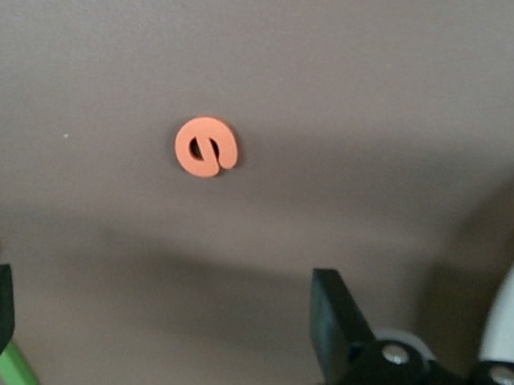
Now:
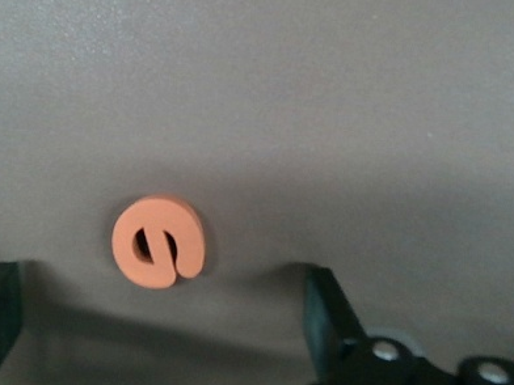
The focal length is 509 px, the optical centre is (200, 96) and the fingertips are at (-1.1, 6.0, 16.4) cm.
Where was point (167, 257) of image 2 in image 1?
[213, 155]
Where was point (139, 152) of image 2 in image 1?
[189, 87]
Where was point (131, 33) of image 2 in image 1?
[179, 5]
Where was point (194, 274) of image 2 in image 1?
[231, 166]
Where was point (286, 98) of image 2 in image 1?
[291, 47]
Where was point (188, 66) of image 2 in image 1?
[220, 26]
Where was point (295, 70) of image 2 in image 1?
[296, 26]
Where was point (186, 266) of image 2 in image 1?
[226, 161]
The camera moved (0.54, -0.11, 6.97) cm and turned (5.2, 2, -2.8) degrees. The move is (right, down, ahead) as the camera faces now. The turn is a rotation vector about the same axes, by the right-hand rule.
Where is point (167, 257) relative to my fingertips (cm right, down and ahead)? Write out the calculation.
Same point in image 1: (213, 155)
Lens distortion: small
Corrected for the turn = (213, 155) rotated by (-5.2, -2, 2.8) degrees = (191, 203)
Shift in y = 203 - 257 = -54 px
Pixels from centre = 203 - 96 = 107 px
Depth = (focal length * move down - pixels from centre * move ahead) / shift = (509 * (-0.11) - 107 * 6.97) / (-54) = (-55.99 - 745.79) / (-54) = -801.78 / (-54) = 14.8 cm
Right of the camera = (x - centre x) * depth / focal length = (167 - 200) * 14.8 / 509 = -1.0 cm
Down from the camera = (y - centre y) * depth / focal length = (257 - 96) * 14.8 / 509 = 4.7 cm
Offset = (right, down, depth) - fingertips = (-1.0, 4.7, 14.8) - (-1.1, 6.0, 16.4) = (0.1, -1.3, -1.6) cm
Between the fingers? maybe
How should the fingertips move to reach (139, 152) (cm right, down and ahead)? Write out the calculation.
Same point in image 1: (189, 87)
Lens distortion: small
Corrected for the turn = (189, 87) rotated by (-5.2, -2, 2.8) degrees = (170, 132)
Shift in x = 170 - 139 = 31 px
Pixels from centre = 170 - 200 = -30 px
Depth = (focal length * move right - pixels from centre * move ahead) / shift = (509 * 0.54 - (-30) * 6.97) / 31 = (274.86 - (-209.1)) / 31 = 483.96 / 31 = 15.6 cm
Right of the camera = (x - centre x) * depth / focal length = (139 - 200) * 15.6 / 509 = -1.9 cm
Down from the camera = (y - centre y) * depth / focal length = (152 - 96) * 15.6 / 509 = 1.7 cm
Offset = (right, down, depth) - fingertips = (-1.9, 1.7, 15.6) - (-1.1, 6.0, 16.4) = (-0.8, -4.3, -0.8) cm
Between the fingers? no
